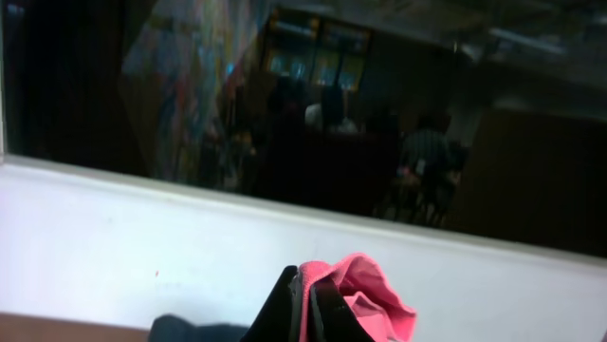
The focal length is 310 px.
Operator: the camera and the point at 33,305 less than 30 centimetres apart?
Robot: No.
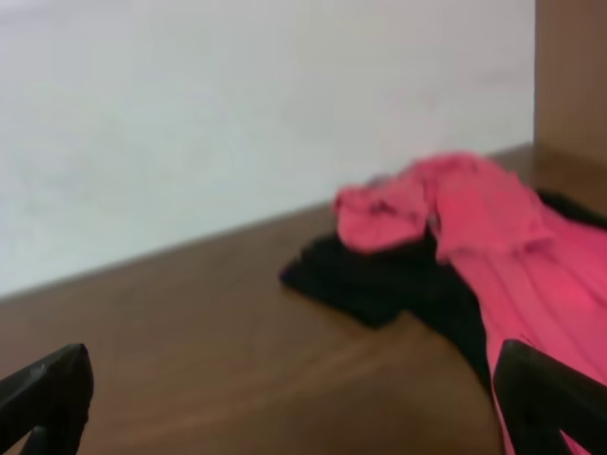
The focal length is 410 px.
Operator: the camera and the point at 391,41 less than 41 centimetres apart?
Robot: No.
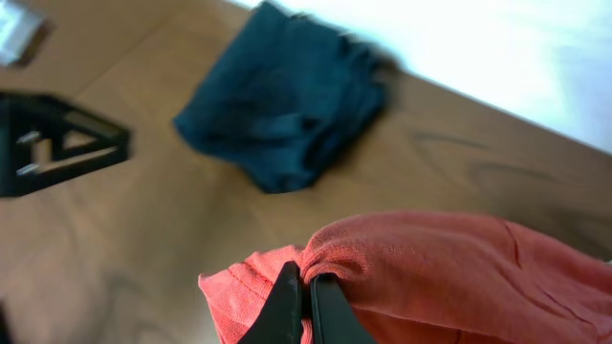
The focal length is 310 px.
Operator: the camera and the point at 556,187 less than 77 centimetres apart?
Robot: Yes.
